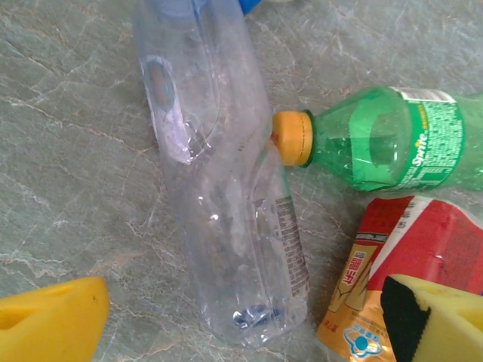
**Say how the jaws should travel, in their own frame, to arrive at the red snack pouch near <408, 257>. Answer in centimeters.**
right by 8.1 cm, down by 2.3 cm, forward by 4.4 cm

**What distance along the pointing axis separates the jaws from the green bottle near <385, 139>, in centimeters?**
7.7 cm

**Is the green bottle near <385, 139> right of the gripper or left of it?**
right

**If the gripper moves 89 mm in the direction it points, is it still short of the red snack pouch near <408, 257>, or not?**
no

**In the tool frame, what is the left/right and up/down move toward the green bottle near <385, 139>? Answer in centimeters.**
right by 7.3 cm, up by 2.6 cm

